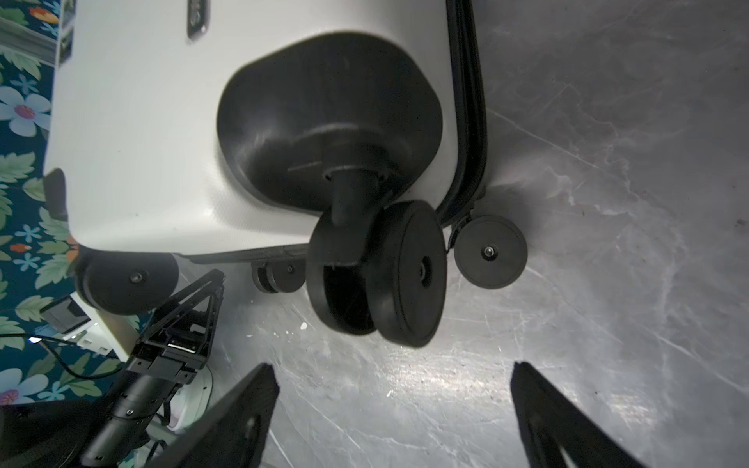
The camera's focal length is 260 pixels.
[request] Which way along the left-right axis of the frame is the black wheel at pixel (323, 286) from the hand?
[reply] left
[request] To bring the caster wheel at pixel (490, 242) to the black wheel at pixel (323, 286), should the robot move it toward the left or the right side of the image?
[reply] left
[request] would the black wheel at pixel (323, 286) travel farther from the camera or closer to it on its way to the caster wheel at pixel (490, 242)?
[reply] farther
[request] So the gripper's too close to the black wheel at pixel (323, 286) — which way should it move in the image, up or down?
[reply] down
